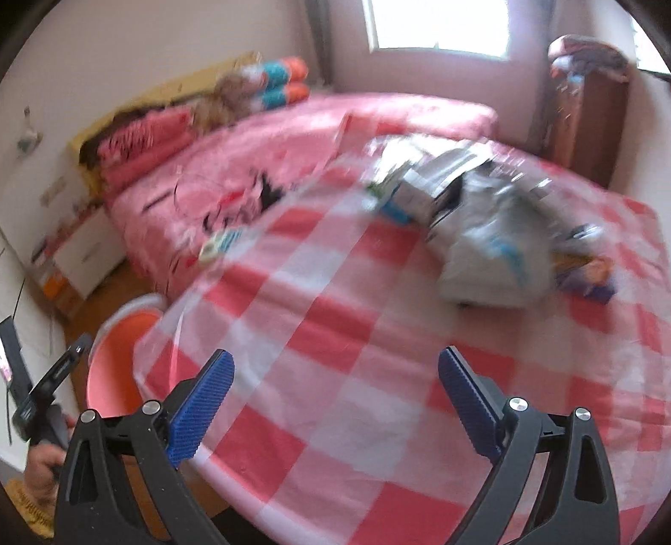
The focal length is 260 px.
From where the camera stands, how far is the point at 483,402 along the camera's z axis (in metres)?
0.068

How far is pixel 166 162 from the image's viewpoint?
4.056ft

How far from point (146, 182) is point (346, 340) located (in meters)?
1.438

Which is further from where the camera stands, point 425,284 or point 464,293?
point 425,284

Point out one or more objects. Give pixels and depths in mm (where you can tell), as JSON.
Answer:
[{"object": "red-and-white checked tablecloth", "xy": [336, 338], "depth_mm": 196}, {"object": "wooden cabinet", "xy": [588, 104]}]

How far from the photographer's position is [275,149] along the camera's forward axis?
0.865m

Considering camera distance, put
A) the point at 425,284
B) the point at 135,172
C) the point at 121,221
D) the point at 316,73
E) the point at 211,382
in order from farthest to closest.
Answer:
1. the point at 316,73
2. the point at 135,172
3. the point at 121,221
4. the point at 425,284
5. the point at 211,382

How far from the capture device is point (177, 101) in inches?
56.47

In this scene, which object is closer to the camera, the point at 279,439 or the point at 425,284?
the point at 279,439

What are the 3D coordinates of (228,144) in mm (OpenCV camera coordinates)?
(-524, -628, 1104)

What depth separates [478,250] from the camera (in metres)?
0.167

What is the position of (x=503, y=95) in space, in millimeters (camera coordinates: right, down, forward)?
(1498, -1604, 1579)

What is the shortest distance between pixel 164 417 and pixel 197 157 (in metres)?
1.385

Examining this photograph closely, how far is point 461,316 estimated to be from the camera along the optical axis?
7.45 inches

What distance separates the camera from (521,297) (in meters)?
0.148

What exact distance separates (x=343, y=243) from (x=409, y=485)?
225 mm

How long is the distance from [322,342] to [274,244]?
0.451ft

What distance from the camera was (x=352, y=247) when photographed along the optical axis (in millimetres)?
263
